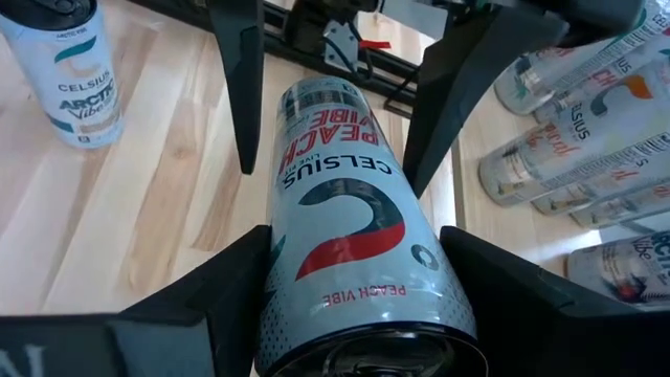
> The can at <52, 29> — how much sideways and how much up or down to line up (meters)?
Left 0.181 meters, up 0.072 meters.
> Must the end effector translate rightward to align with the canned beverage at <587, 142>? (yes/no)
Yes.
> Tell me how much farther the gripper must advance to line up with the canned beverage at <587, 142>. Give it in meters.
About 0.141 meters.
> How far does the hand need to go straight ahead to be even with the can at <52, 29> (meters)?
About 0.128 meters.
